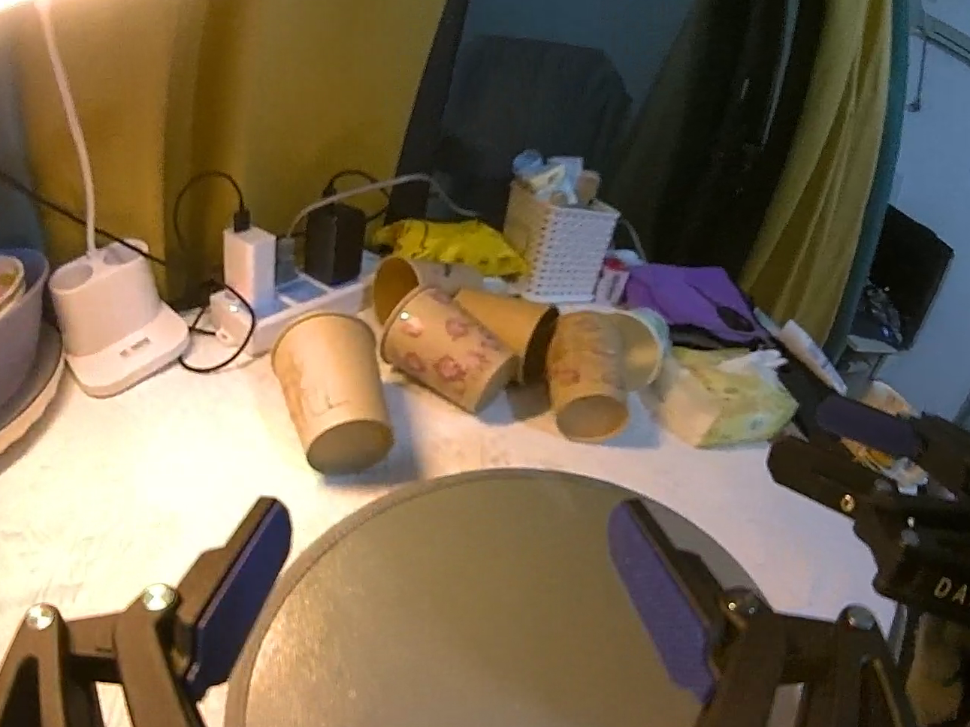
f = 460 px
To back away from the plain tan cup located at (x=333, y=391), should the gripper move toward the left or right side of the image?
right
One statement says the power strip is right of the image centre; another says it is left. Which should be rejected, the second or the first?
the first
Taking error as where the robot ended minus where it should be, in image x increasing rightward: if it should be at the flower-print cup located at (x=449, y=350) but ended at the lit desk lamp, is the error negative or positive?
negative
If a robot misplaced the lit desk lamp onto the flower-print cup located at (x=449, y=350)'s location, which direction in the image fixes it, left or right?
left
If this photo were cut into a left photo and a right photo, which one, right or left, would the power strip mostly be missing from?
right
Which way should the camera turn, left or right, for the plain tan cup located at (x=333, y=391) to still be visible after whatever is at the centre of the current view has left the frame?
left
